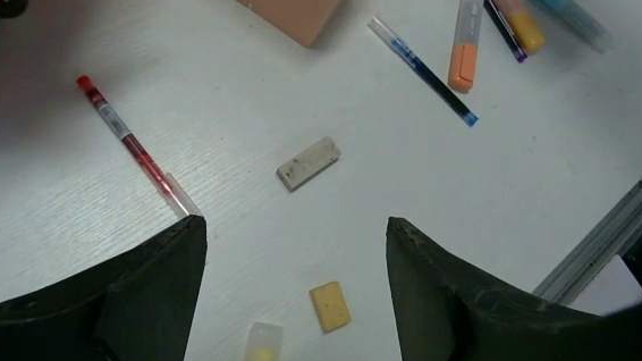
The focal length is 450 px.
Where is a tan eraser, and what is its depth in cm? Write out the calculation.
Pixel: (330, 303)
Edge pixels: (323, 285), (338, 327)
Apparent size = √((338 - 323)² + (327 - 285)²) = 45 px
True size ≈ 3.4 cm
Depth = focal length × true size / apparent size = 450 × 3.4 / 45 = 34.0 cm
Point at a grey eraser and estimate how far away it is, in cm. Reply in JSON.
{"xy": [322, 154], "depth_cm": 37.2}
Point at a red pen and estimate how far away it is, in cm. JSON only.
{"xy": [174, 194], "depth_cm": 33.7}
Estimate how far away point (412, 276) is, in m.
0.108
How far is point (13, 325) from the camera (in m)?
0.056
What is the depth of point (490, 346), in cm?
6.1
